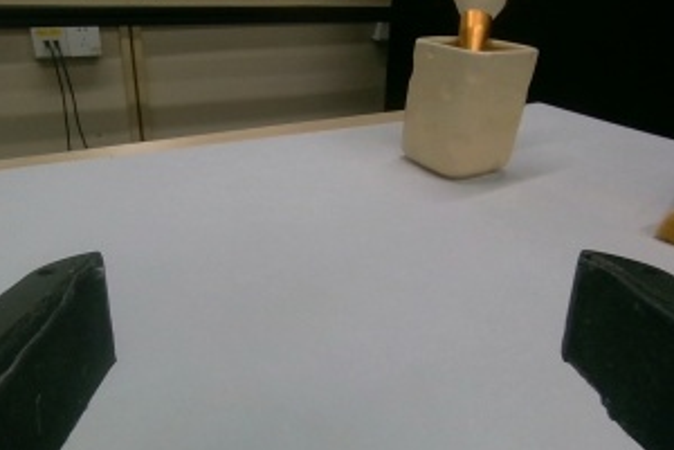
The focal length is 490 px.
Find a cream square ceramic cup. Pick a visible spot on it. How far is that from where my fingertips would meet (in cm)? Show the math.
Where the fingertips would meet: pixel (329, 271), depth ~ 11.4 cm
Cream square ceramic cup: pixel (468, 88), depth ~ 38.9 cm
Ahead = object depth - fingertip depth = 38.9 - 11.4 = 27.5 cm
Right of the fingertips ~ 13.4 cm
Down from the fingertips ~ -12.8 cm
Distance = sqrt(ahead**2 + right**2 + down**2) = sqrt(27.5**2 + 13.4**2 + (-12.8)**2) = 33.2 cm
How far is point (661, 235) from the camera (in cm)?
34.6
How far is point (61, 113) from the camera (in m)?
1.41
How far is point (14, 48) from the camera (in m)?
1.28
